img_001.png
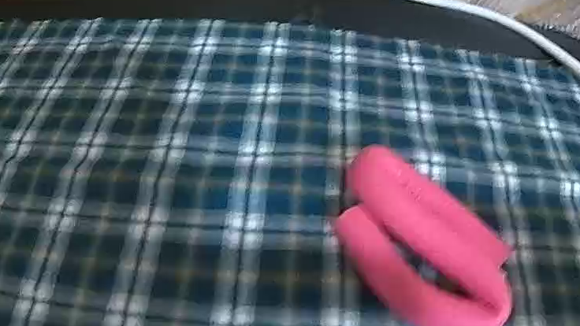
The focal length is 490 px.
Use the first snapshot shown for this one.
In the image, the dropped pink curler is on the right.
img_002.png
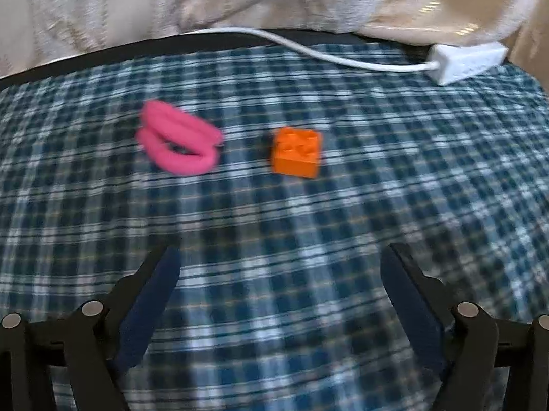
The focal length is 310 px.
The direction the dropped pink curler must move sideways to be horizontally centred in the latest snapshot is right.
